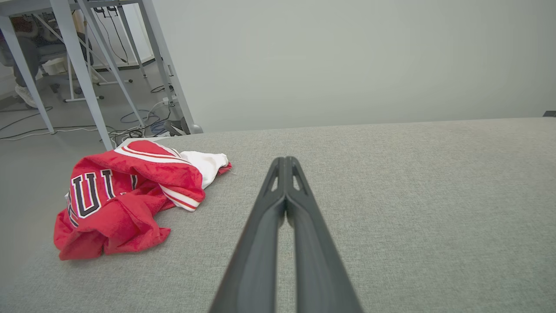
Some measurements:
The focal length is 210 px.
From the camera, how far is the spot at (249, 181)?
331 mm

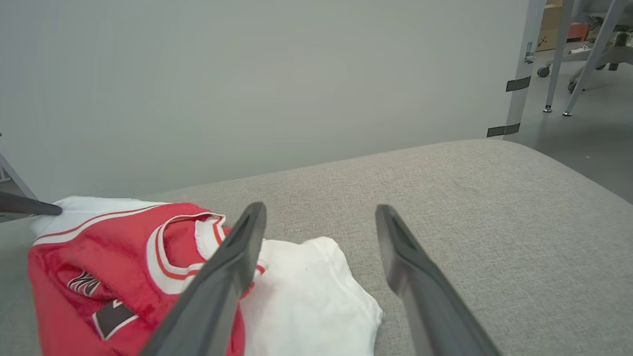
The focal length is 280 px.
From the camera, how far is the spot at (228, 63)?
531 mm

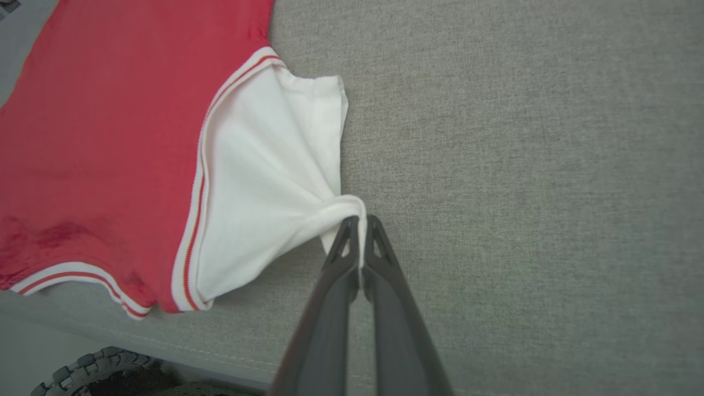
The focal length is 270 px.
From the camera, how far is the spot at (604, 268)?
135 mm

